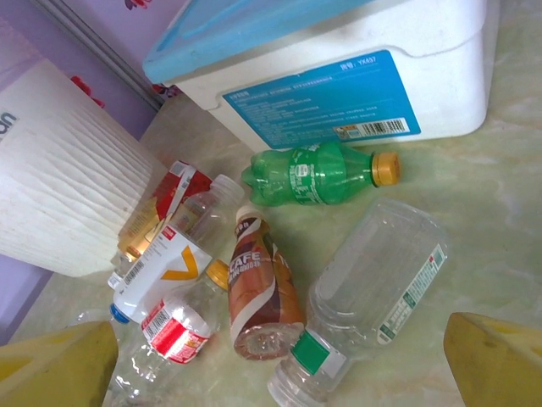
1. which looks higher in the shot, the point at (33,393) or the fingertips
In the shot, the fingertips appear higher than the point at (33,393).
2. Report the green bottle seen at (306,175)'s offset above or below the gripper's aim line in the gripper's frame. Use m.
It's 0.032 meters down in the gripper's frame.
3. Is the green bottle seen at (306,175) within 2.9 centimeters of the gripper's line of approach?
No
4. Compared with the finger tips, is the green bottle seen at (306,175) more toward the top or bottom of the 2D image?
The green bottle seen at (306,175) is closer to the top edge than the finger tips.
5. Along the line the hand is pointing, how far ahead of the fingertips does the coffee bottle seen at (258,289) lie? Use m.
About 0.138 meters, forward only.
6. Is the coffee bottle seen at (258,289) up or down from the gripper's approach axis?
Move down.
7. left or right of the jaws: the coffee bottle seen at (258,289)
The answer is left.
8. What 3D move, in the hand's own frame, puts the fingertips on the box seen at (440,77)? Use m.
Move the gripper 0.124 meters right, 0.055 meters up and 0.194 meters forward.
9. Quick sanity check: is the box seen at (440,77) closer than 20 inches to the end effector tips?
Yes
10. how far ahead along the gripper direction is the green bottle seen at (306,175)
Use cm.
22.0 centimeters.
